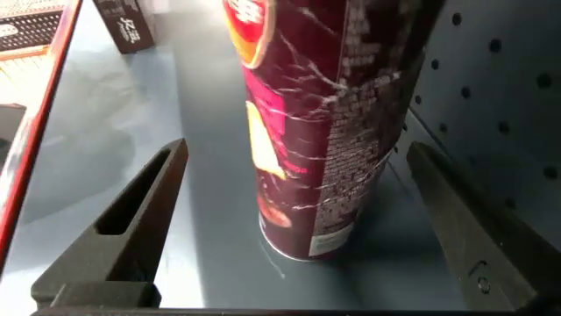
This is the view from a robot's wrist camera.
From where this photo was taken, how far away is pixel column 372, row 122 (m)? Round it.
It's roughly 0.09 metres from the lens.
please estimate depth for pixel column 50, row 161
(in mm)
Around 261 millimetres.
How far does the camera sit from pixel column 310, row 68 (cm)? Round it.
Estimated at 8 centimetres.
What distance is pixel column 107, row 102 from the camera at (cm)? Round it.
The depth is 30 centimetres.
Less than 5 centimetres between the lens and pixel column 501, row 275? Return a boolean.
false
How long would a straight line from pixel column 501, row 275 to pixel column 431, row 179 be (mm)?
Just about 39 millimetres.
